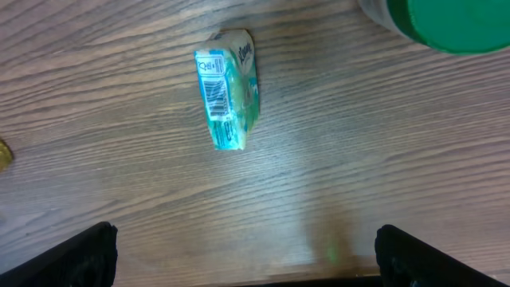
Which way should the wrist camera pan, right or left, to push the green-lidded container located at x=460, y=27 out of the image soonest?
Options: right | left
left
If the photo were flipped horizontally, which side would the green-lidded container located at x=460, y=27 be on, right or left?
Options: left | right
left
